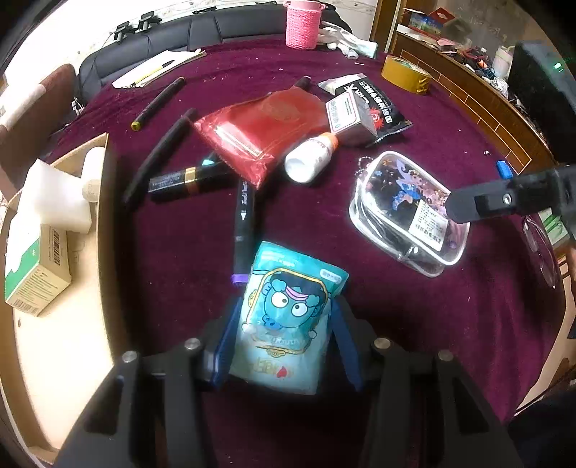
I'm wondering whether the white bottle is less wide than 2.5 inches. Reply YES or NO.
Answer: YES
So how far away from us is the maroon tablecloth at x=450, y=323 in this picture? Use a full sentence.
Answer: From where the picture was taken, the maroon tablecloth is about 5.2 inches away.
Where along the depth axis is the teal cartoon packet, counting from the camera? Use a full sentence.
Answer: In camera coordinates, the teal cartoon packet has a depth of 4.0 inches.
